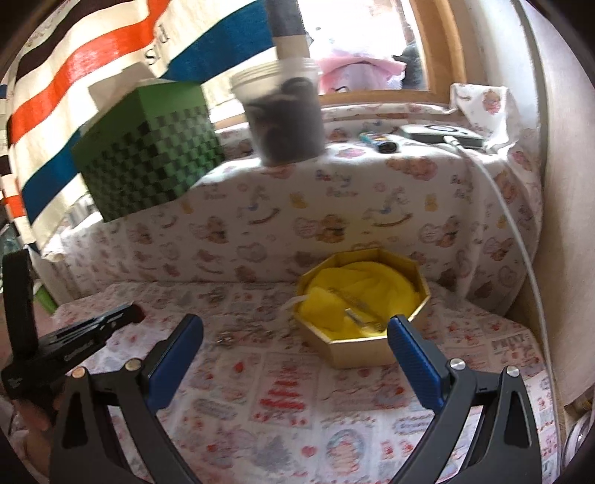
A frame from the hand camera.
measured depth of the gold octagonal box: 8 inches
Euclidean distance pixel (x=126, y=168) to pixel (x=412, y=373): 12 inches
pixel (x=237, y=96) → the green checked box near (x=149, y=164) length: 4 inches
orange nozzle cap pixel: Not in frame
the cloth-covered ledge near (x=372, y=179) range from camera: 7 inches
